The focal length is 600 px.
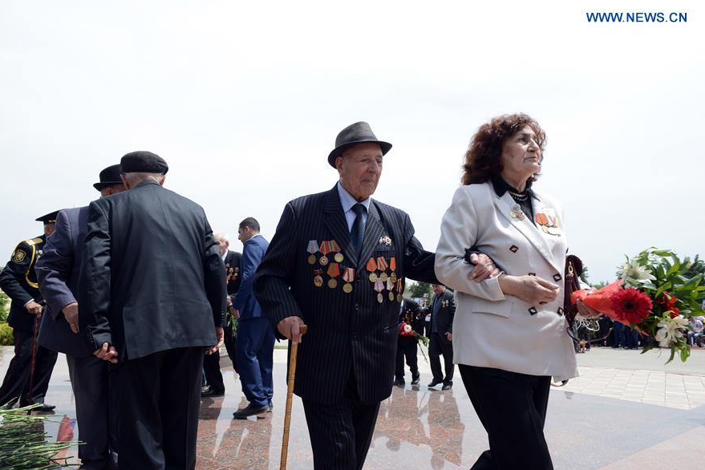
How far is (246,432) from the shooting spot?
561 cm

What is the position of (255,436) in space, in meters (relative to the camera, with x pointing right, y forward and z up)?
(-0.88, 5.45, -1.84)

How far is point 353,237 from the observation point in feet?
10.3

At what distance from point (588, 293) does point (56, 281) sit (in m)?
3.29

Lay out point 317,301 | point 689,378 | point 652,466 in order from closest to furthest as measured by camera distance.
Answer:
point 317,301
point 652,466
point 689,378

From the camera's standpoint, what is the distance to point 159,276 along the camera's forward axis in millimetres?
3379

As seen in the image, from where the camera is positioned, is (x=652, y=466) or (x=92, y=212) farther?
(x=652, y=466)

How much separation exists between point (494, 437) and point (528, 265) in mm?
807

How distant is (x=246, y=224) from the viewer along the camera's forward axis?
7212mm

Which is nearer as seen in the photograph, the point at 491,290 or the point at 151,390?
the point at 491,290

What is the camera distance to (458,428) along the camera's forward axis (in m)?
6.06

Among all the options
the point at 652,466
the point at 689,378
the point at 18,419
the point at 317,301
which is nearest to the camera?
the point at 18,419

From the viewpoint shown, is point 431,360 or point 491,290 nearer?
point 491,290

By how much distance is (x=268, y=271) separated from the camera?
3.09 metres

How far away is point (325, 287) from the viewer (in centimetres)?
299

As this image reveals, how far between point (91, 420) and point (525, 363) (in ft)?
9.58

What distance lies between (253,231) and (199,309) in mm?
3746

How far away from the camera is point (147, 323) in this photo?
327 centimetres

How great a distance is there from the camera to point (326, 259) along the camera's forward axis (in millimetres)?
3031

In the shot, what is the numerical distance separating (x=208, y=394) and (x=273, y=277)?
531cm

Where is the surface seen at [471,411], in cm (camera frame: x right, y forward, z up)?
(140, 709, -208)

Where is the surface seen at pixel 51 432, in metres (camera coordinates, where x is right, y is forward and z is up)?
(-2.72, 5.42, -1.79)

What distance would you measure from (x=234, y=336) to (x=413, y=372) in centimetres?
297
